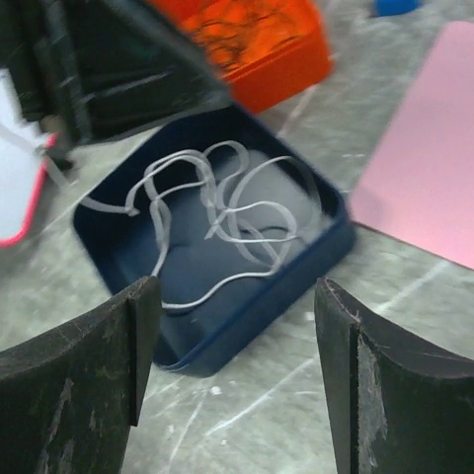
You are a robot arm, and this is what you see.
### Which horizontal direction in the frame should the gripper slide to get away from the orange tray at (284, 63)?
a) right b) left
b

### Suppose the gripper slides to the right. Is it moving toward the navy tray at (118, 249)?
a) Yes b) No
b

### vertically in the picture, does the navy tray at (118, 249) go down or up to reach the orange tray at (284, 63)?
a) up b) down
a

